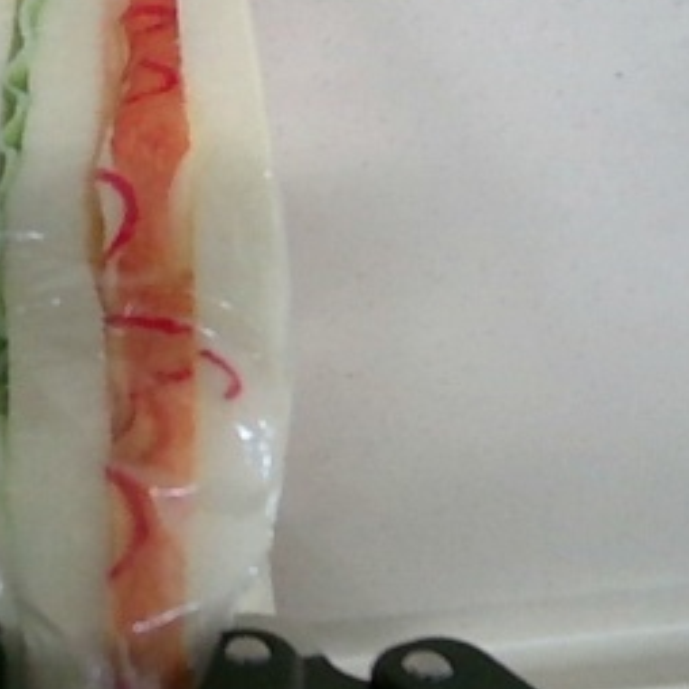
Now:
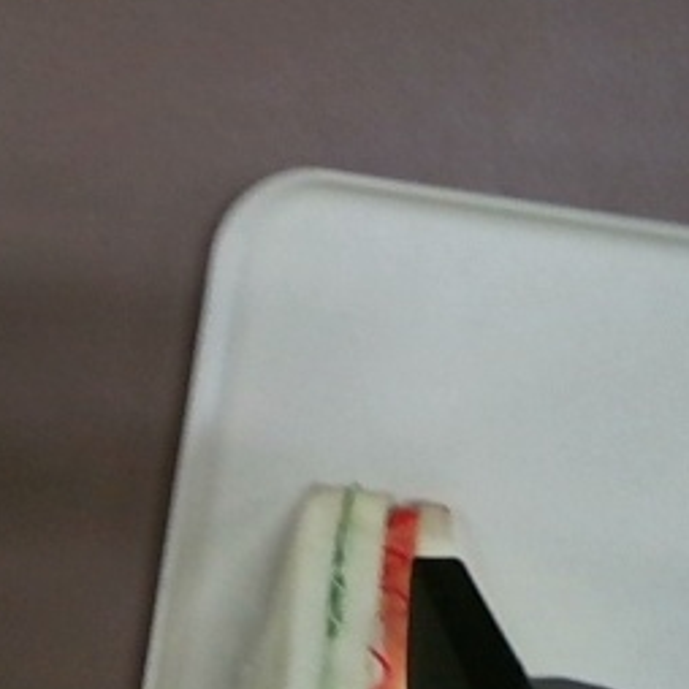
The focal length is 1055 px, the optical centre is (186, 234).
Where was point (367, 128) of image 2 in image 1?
out of view
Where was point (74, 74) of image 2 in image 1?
out of view
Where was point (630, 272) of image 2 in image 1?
out of view
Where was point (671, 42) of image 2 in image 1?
out of view
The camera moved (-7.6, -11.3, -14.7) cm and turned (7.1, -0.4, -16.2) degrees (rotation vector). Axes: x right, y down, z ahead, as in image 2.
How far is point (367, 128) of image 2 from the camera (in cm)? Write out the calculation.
Same point in image 1: out of view, so can't triangulate
Depth by eye: about 35.5 cm
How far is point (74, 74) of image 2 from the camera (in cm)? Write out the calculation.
Same point in image 1: out of view, so can't triangulate
Depth by eye: about 36.2 cm
